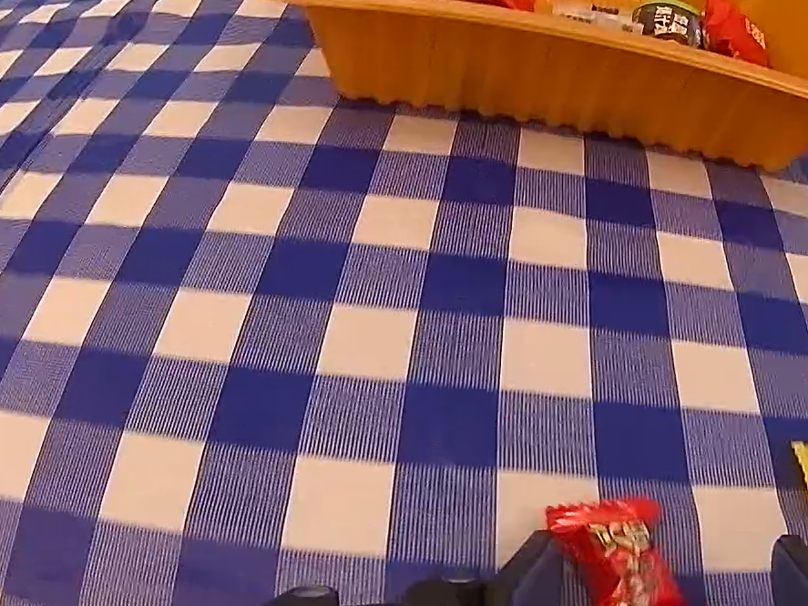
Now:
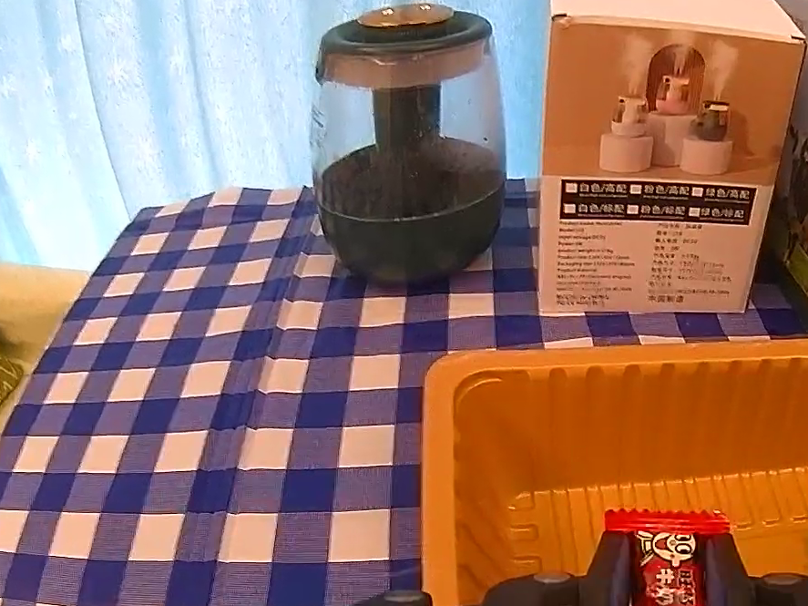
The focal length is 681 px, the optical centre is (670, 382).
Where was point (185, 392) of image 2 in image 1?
out of view
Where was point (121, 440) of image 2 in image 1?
out of view
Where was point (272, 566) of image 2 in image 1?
out of view
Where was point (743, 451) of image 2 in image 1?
out of view
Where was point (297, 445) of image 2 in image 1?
out of view
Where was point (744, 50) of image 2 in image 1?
out of view
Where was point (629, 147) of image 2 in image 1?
out of view
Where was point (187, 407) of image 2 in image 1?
out of view
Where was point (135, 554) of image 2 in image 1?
out of view
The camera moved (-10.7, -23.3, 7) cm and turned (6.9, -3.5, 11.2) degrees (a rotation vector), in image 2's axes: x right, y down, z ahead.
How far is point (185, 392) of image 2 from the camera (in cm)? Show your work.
In image 1: out of view, so can't triangulate
Depth ~ 31.8 cm
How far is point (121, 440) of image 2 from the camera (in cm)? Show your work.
In image 1: out of view, so can't triangulate
Depth ~ 28.5 cm
